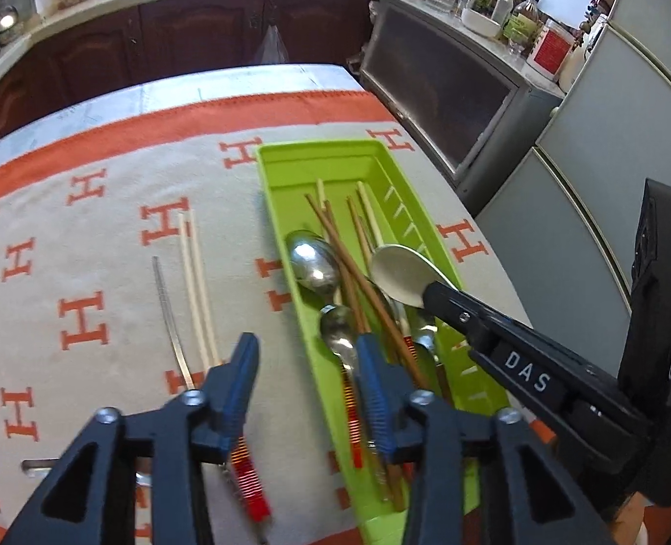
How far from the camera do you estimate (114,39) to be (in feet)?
1.52

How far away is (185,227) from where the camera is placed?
0.733ft

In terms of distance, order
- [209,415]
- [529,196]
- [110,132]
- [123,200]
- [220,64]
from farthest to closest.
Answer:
1. [220,64]
2. [529,196]
3. [110,132]
4. [123,200]
5. [209,415]

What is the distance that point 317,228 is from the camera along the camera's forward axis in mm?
248

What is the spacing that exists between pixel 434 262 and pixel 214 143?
24.2 cm

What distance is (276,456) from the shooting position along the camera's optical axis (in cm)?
16.4

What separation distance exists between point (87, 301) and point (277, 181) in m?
0.19

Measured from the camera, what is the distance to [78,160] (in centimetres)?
23.0

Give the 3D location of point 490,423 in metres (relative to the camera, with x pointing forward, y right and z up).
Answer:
(0.071, 0.046, -0.044)

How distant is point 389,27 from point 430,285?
0.91m

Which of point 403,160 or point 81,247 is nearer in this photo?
point 81,247

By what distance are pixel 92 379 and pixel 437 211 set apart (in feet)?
1.11

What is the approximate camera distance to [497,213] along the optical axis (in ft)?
2.03

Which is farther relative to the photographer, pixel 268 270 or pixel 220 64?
pixel 220 64

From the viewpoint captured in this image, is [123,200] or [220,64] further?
[220,64]

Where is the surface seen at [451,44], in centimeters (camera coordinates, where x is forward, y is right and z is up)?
(53.2, 29.4, 53.9)

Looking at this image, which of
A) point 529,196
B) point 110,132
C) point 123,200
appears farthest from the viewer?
point 529,196

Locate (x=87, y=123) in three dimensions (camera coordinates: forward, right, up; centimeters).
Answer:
(26.3, -32.8, 19.8)

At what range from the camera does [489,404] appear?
0.18 metres

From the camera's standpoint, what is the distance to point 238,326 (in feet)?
0.65

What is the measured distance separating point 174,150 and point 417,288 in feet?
0.87

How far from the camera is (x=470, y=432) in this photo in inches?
2.71

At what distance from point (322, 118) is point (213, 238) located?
20.6cm
